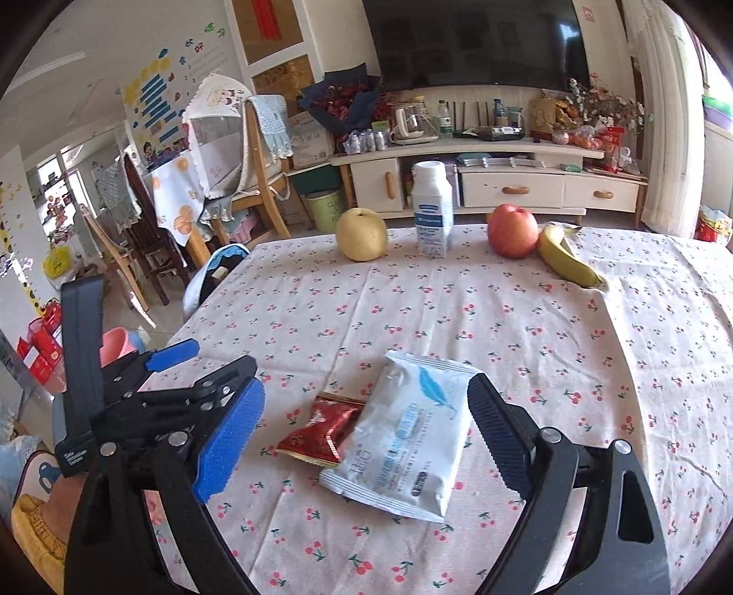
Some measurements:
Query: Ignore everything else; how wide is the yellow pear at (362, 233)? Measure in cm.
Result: 7.7
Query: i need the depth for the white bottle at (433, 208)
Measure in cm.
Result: 35.2
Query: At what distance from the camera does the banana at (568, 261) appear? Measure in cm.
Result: 29.1
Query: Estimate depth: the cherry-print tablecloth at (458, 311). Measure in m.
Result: 0.306
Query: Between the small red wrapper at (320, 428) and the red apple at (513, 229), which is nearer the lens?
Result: small red wrapper
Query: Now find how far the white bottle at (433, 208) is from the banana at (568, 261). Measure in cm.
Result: 19.3
